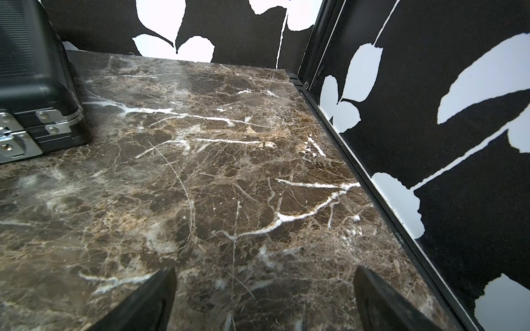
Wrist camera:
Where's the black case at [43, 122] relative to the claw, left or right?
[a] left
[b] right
[a]
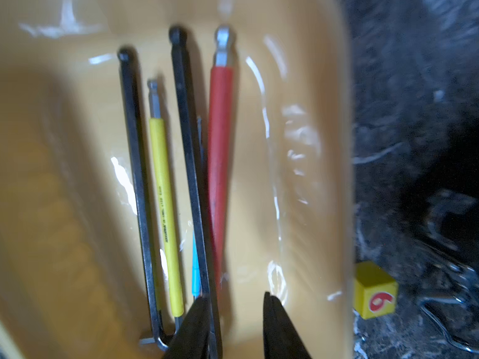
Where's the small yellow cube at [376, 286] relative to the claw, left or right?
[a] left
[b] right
[b]
